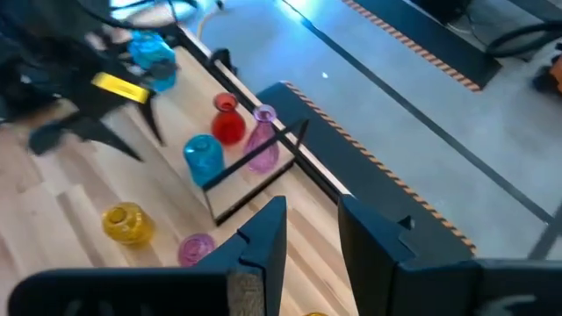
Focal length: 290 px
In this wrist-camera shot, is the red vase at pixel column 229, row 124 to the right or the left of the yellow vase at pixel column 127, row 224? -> right
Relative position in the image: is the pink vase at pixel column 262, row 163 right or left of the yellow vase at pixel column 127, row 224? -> right
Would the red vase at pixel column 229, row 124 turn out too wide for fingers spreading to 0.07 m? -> Nope.
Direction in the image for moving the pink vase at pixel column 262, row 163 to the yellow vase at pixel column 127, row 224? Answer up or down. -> down
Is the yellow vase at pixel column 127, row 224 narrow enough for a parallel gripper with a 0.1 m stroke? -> Yep.
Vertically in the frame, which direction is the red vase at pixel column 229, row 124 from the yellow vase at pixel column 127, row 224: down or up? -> up
